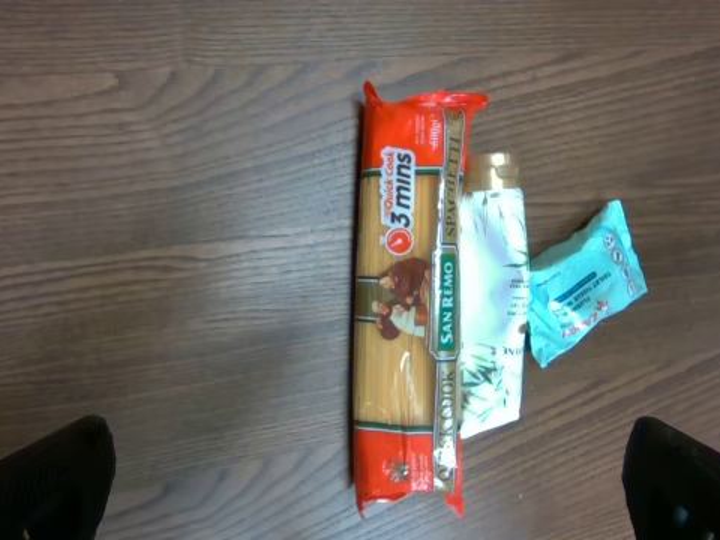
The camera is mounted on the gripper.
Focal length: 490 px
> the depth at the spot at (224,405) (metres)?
Looks like 0.348 m.
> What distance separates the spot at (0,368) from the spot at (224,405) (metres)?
0.145 m or so.
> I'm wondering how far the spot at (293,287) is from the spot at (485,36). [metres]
It's about 0.257 m.
